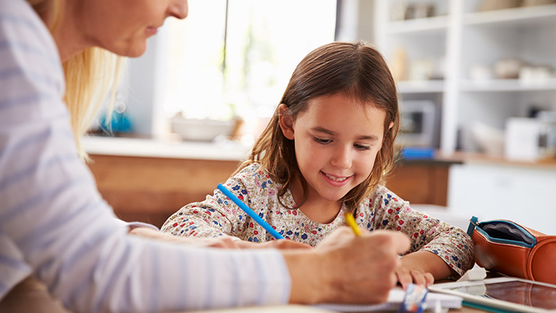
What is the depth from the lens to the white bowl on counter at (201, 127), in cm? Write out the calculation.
Edge pixels: (170, 126), (230, 132)
Physical size parallel to the image plane ≈ 32.2 cm
Size in pixels = sqrt((230 - 170)^2 + (132 - 126)^2) = 60 px
Focal length ≈ 570 px
Depth = focal length * physical size / size in pixels = 570 * 32.2 / 60 = 305.9 cm
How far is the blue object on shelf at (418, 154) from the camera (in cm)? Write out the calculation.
Edge pixels: (401, 153), (435, 153)
Physical size parallel to the image plane ≈ 16.4 cm
Size in pixels = 435 - 401 = 34 px
Depth = focal length * physical size / size in pixels = 570 * 16.4 / 34 = 274.9 cm
